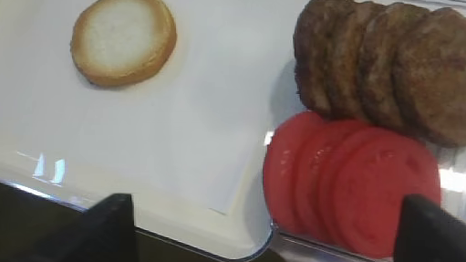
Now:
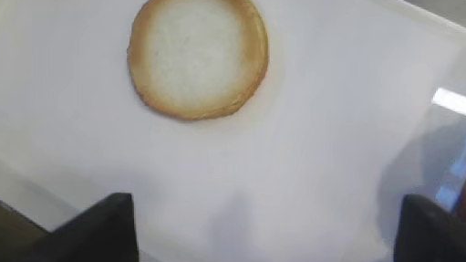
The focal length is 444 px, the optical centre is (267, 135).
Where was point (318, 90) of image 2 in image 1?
[215, 46]
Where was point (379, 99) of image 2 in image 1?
[259, 42]
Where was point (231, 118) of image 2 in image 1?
[152, 79]
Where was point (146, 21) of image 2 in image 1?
[83, 22]
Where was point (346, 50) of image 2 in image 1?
[231, 16]
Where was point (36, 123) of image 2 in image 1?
[0, 119]
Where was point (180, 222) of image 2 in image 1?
[119, 164]
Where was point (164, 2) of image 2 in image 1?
[95, 8]
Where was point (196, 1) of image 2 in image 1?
[118, 2]
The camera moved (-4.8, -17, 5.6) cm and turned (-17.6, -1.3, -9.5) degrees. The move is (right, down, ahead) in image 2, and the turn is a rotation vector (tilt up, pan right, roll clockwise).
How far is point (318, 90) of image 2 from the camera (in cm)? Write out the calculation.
Same point in image 1: (215, 46)
Lens distortion: small
Corrected for the turn = (215, 46) rotated by (17.6, 1.3, 9.5) degrees = (249, -117)
Disparity in y = -117 - 90 = -207 px
Pixels from centre = -117 - 135 = -252 px
Depth = (focal length * move down - pixels from centre * move ahead) / disparity = (444 * (-17) - (-252) * 5.6) / (-207) = (-7548 - (-1411.2)) / (-207) = -6136.8 / (-207) = 29.6 cm
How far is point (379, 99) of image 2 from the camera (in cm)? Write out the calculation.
Same point in image 1: (259, 42)
Lens distortion: small
Corrected for the turn = (259, 42) rotated by (17.6, 1.3, 9.5) degrees = (298, -114)
Disparity in y = -114 - 99 = -213 px
Pixels from centre = -114 - 135 = -249 px
Depth = (focal length * move down - pixels from centre * move ahead) / disparity = (444 * (-17) - (-249) * 5.6) / (-213) = (-7548 - (-1394.4)) / (-213) = -6153.6 / (-213) = 28.9 cm
